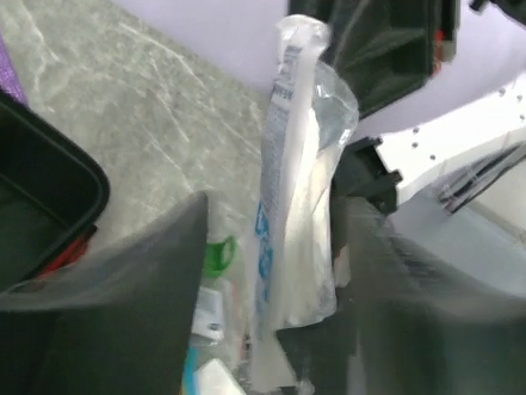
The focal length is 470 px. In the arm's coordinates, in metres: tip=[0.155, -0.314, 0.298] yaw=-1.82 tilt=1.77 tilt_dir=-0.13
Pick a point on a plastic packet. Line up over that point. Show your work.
Plastic packet: pixel (311, 119)
Going straight down, the gripper lands at: (276, 205)
Gap right in the image ~ -0.009 m (as if seen from straight overhead; perspective puts the point's pixel right of the landing spot)
Gap up in the image ~ -0.005 m (as if seen from straight overhead; perspective puts the point's pixel above the landing spot)
Image right, in the arm's axes = (cos(yaw), sin(yaw)) = (cos(-1.82), sin(-1.82)) = (-0.247, -0.969)
Image up, in the arm's axes = (-sin(yaw), cos(yaw)) = (0.969, -0.247)
Move = gap right * image right + gap up * image up = -0.009 * (-0.247, -0.969) + (-0.005) * (0.969, -0.247) = (-0.003, 0.010) m
New position = tip + move = (0.155, -0.314) + (-0.003, 0.010) = (0.152, -0.304) m
Length of the move = sqrt((-0.003)**2 + 0.010**2) = 0.010 m
Lined up before moving (within 0.02 m)? 0.010 < 0.02, so yes
